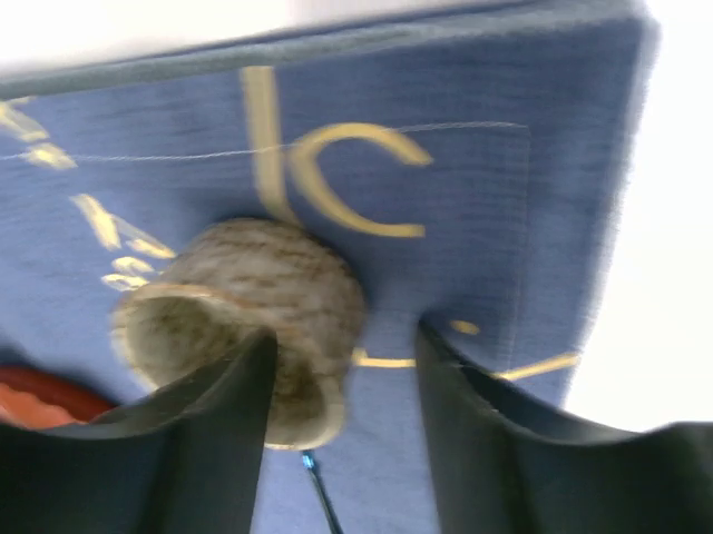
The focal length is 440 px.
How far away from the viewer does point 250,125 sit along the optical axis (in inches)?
4.46

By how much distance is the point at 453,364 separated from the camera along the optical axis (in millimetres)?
105

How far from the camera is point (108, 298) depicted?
0.18 meters

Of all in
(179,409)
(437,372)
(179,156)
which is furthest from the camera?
(179,156)

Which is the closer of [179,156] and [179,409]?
[179,409]

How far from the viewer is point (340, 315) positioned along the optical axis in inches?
4.83

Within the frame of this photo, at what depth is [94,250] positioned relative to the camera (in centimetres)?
16.5

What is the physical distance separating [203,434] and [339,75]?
0.261 feet

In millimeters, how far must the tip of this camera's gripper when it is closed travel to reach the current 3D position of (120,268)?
92

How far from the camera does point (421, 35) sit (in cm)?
9.0

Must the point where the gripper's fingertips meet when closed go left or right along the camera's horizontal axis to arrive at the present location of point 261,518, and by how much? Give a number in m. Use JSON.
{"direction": "left", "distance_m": 0.019}

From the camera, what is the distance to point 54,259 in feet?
0.58

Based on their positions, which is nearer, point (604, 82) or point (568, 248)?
point (604, 82)

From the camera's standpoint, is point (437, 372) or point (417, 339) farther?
point (417, 339)

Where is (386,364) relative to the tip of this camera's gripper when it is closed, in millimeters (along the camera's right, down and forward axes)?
(15, 14, 11)

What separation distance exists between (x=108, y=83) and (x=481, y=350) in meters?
0.14

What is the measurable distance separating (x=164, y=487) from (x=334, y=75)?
0.286 feet

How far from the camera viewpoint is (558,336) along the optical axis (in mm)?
131

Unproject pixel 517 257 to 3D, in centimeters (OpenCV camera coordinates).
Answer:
(4.3, -0.4, 11.7)

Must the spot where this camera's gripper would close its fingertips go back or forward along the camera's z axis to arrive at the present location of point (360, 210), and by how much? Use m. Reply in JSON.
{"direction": "back", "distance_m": 0.028}

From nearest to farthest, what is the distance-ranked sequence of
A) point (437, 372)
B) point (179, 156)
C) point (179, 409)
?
point (179, 409)
point (437, 372)
point (179, 156)

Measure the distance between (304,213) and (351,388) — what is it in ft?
0.27

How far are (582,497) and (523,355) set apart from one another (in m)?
0.10

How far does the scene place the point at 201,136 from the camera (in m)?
0.12

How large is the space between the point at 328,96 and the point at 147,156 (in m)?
0.06

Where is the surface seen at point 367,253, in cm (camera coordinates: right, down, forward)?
(0.3, -0.5, 13.0)

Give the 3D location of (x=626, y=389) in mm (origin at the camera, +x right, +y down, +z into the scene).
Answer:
(86, 38, 138)
